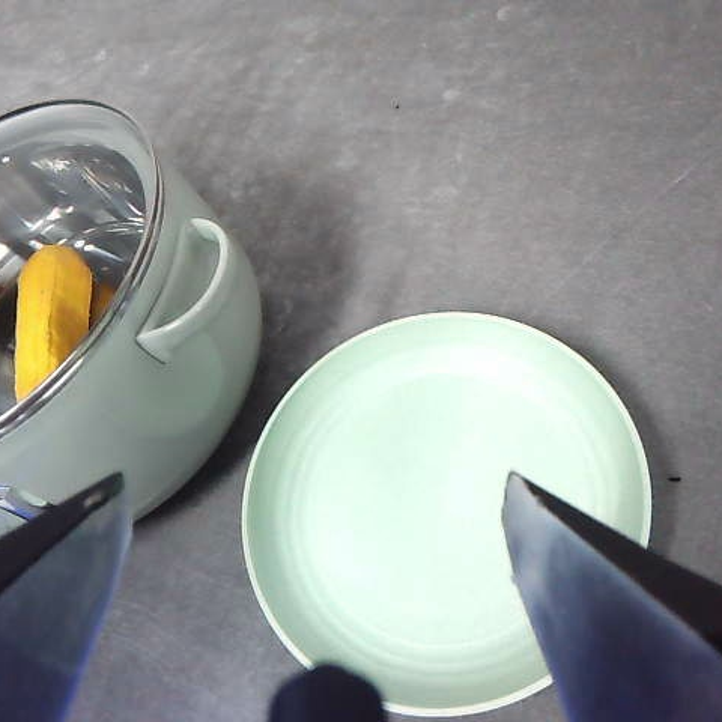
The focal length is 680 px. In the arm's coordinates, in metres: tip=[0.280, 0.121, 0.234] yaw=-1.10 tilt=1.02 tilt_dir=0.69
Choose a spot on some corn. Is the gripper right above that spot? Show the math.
Corn: at (53, 319)
Going straight down, the gripper lands at: (469, 683)
Gap right in the picture ≈ -0.211 m
Gap up in the picture ≈ 0.194 m
Picture right, in the arm's axes = (cos(yaw), sin(yaw)) = (cos(-1.10), sin(-1.10)) = (0.454, -0.891)
Picture up, in the arm's axes = (-sin(yaw), cos(yaw)) = (0.891, 0.454)
Move = gap right × picture right + gap up × picture up = -0.211 × (0.454, -0.891) + 0.194 × (0.891, 0.454) = (0.077, 0.276) m
Target = tip + move = (0.280, 0.121) + (0.077, 0.276) = (0.357, 0.397) m
Length of the move = √(0.077² + 0.276²) = 0.287 m
Lined up (within 0.02 m)? 0.287 ≥ 0.02, so no
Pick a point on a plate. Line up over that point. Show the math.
Plate: at (424, 498)
Going straight down, the gripper lands at: (469, 683)
Gap right in the picture ≈ -0.013 m
Gap up in the picture ≈ 0.089 m
Picture right, in the arm's axes = (cos(yaw), sin(yaw)) = (cos(-1.10), sin(-1.10)) = (0.454, -0.891)
Picture up, in the arm's axes = (-sin(yaw), cos(yaw)) = (0.891, 0.454)
Move = gap right × picture right + gap up × picture up = -0.013 × (0.454, -0.891) + 0.089 × (0.891, 0.454) = (0.073, 0.052) m
Target = tip + move = (0.280, 0.121) + (0.073, 0.052) = (0.353, 0.173) m
Length of the move = √(0.073² + 0.052²) = 0.090 m
Lined up before the move (within 0.02 m)? 0.090 ≥ 0.02, so no
